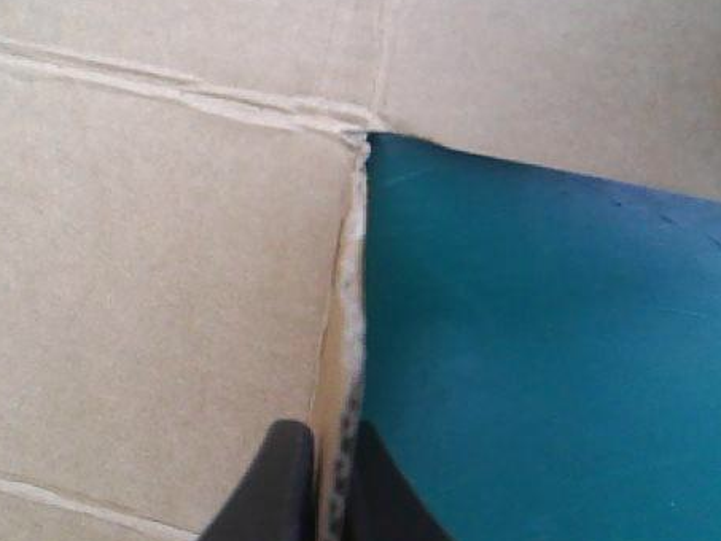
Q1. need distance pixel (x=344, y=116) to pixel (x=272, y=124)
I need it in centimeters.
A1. About 1.5 cm.

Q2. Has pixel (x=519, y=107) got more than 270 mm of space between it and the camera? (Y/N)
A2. N.

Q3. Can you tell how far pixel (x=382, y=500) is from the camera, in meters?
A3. About 0.094 m.

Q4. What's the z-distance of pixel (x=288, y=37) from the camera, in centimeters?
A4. About 15.4 cm.

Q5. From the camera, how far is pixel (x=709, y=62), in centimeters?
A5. About 14.6 cm.

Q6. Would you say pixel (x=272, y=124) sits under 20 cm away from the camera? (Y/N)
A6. Y.

